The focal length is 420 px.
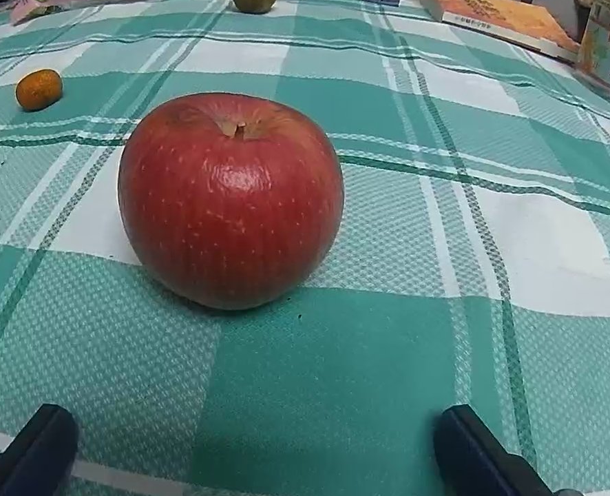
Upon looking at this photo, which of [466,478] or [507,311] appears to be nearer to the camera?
[466,478]

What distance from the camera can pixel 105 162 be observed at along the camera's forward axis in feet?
0.601

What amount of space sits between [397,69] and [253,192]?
0.807ft

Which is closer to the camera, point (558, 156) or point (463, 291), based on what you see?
point (463, 291)

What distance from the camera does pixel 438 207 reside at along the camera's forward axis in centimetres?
18.0

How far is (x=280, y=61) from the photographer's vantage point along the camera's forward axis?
0.937ft

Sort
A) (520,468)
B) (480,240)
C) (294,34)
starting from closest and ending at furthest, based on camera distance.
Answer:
(520,468), (480,240), (294,34)

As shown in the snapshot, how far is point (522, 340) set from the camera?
13.3 centimetres

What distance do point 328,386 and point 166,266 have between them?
2.21 inches

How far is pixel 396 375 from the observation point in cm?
12.0

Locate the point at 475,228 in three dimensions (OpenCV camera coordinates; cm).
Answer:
(7.3, -0.9, 17.2)

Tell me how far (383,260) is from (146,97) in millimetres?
177

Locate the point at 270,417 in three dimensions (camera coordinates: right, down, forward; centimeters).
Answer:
(-0.9, 4.5, 10.7)

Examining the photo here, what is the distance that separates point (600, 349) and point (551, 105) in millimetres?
252

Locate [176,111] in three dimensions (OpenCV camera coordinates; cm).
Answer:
(-3.5, -3.9, 11.2)

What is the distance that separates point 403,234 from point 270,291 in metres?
0.070

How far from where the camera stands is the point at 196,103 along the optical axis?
117 mm

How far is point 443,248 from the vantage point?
161mm

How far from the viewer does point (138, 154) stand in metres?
0.106

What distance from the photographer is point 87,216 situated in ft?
0.511

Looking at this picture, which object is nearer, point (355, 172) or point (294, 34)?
point (355, 172)

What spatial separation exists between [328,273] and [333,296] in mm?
10

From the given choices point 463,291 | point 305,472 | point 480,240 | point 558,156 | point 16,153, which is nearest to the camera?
point 305,472
